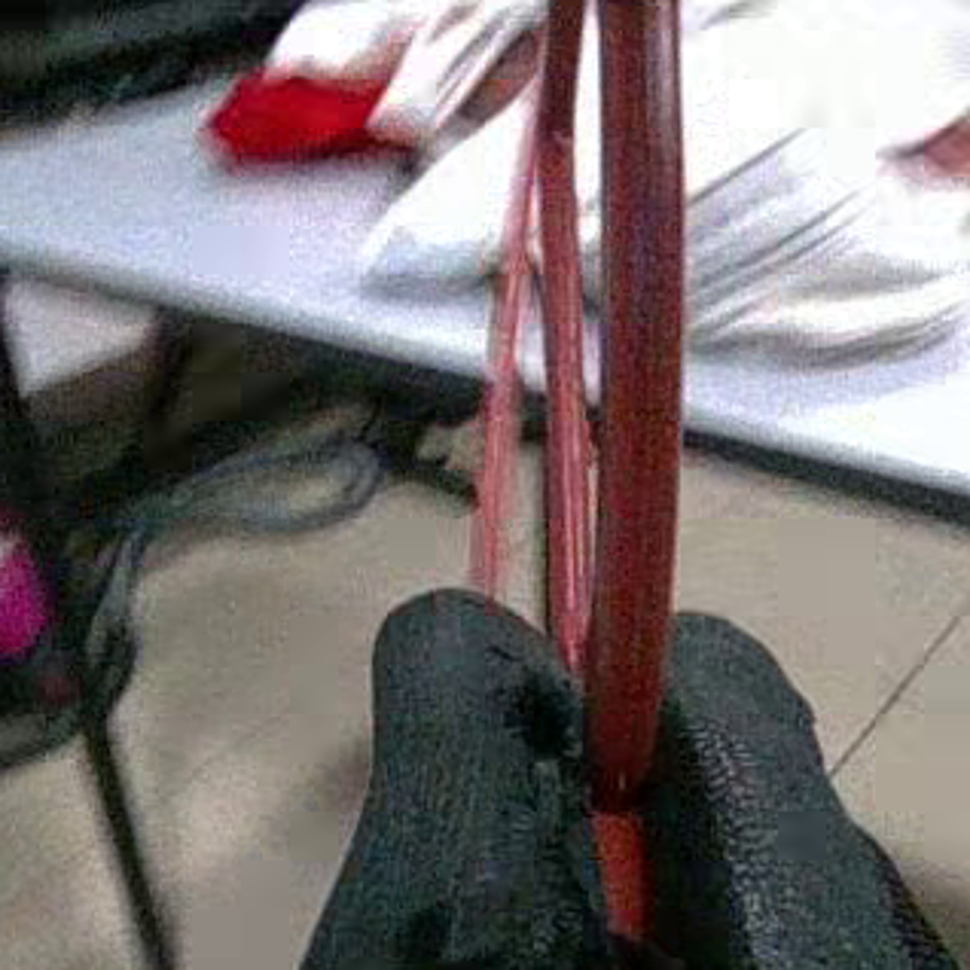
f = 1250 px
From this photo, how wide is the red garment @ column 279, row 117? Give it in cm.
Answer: About 4 centimeters, judging by the image.
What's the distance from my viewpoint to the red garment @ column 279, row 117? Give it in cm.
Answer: The depth is 69 centimeters.
